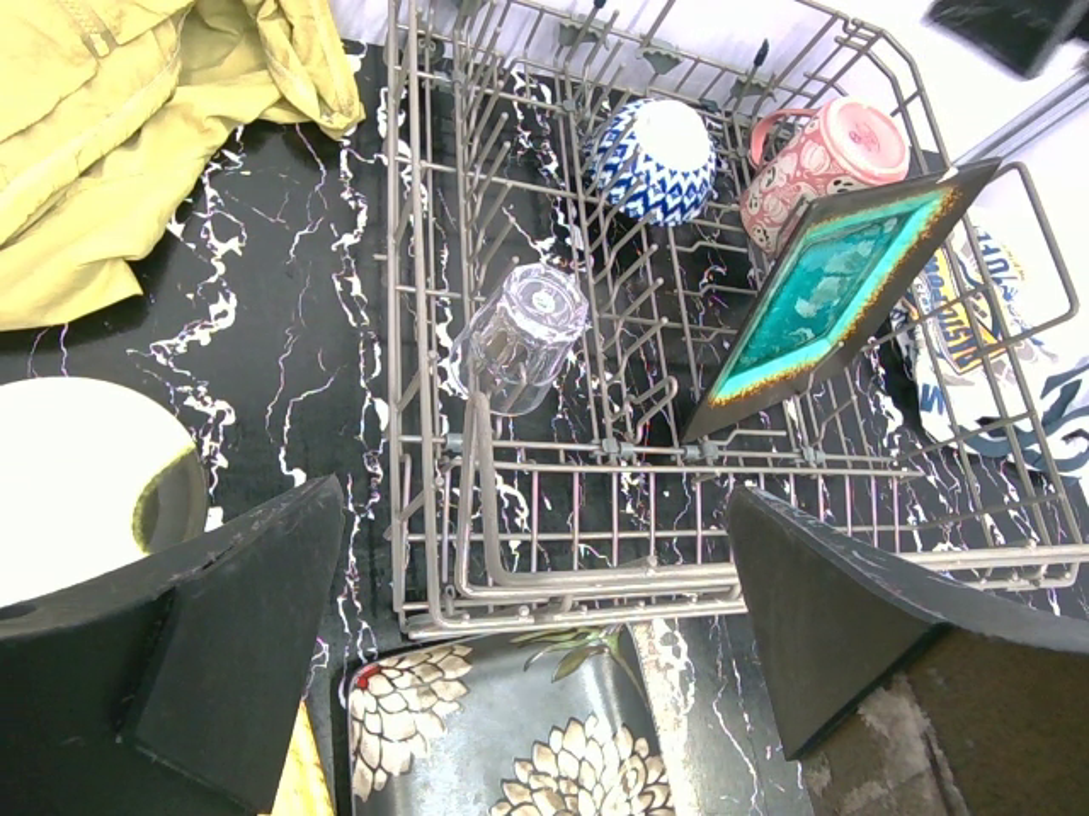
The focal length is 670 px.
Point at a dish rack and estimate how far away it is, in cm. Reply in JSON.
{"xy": [575, 517], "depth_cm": 48.2}
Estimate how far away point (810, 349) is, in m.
0.536
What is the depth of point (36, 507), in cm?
36.2
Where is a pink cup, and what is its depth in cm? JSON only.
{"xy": [848, 148], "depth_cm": 50.8}
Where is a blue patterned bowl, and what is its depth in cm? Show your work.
Location: (671, 177)
Edges: (612, 117), (701, 206)
Apparent span = √((701 − 612)² + (206 − 117)²) = 126 px
Physical span ≈ 10.4 cm
Distance = focal length × physical span / apparent span = 670 × 10.4 / 126 = 55.3 cm
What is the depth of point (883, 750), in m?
0.083
